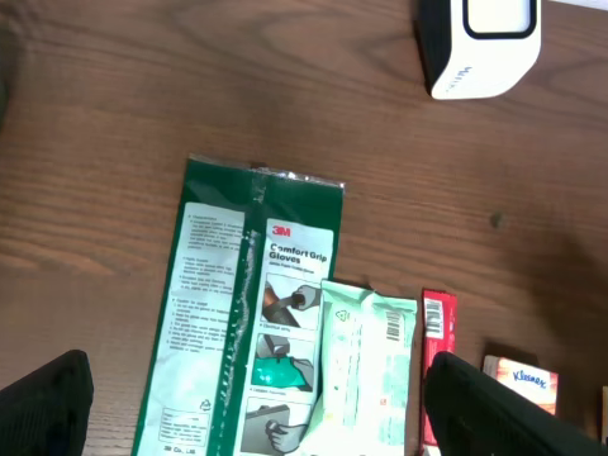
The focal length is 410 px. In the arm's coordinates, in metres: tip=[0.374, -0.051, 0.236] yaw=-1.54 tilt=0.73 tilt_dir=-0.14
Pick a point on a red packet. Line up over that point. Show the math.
Red packet: at (438, 302)
Spot straight below the gripper: (208, 348)
Offset right in the picture ~ 0.197 m
Offset up in the picture ~ 0.039 m
Picture right, in the arm's axes = (cos(yaw), sin(yaw)) = (cos(-1.54), sin(-1.54)) = (0.031, -1.000)
Picture up, in the arm's axes = (-sin(yaw), cos(yaw)) = (1.000, 0.031)
Move = offset right * picture right + offset up * picture up = 0.197 * (0.031, -1.000) + 0.039 * (1.000, 0.031) = (0.045, -0.196) m
Goal = tip + move = (0.374, -0.051) + (0.045, -0.196) = (0.419, -0.247) m
Length of the move = sqrt(0.045**2 + (-0.196)**2) = 0.201 m
Already lined up (within 0.02 m)? 0.201 >= 0.02, so no
